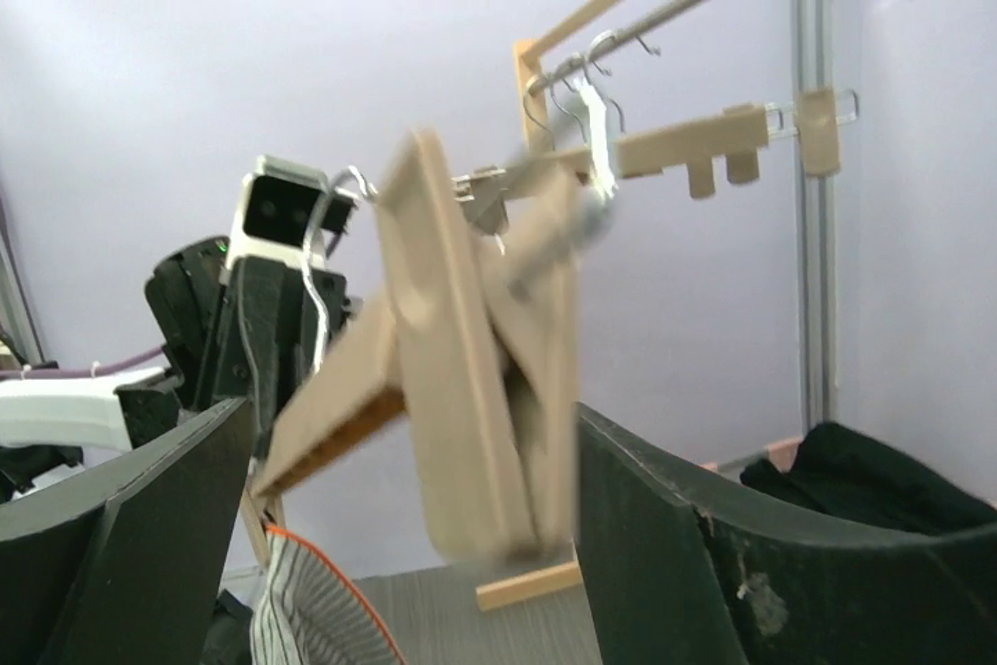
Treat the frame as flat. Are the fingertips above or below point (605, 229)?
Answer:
below
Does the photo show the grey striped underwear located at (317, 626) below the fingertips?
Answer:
yes
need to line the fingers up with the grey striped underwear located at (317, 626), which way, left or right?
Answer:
left
